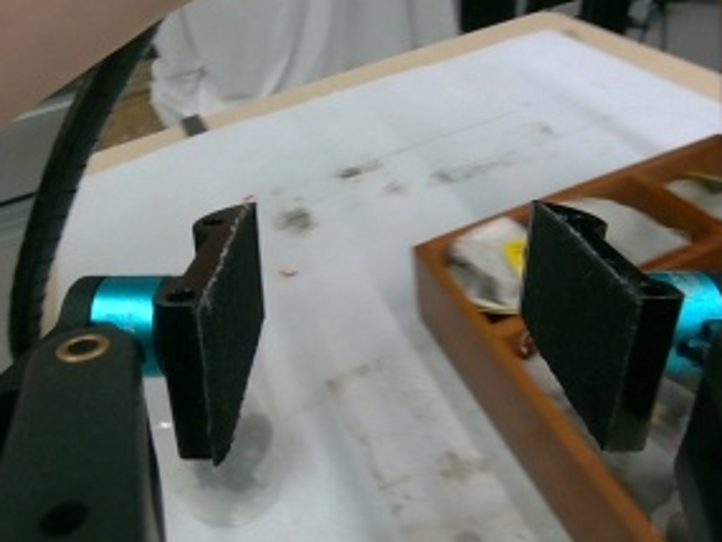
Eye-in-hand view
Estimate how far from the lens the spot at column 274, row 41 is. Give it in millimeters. 1685 millimeters
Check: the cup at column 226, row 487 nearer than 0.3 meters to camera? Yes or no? yes
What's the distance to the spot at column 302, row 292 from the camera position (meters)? 0.334 meters
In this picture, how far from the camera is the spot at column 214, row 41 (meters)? 1.618 meters
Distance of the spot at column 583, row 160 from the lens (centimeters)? 39.6 centimeters
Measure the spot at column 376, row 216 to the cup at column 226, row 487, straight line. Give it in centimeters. 20.3 centimeters
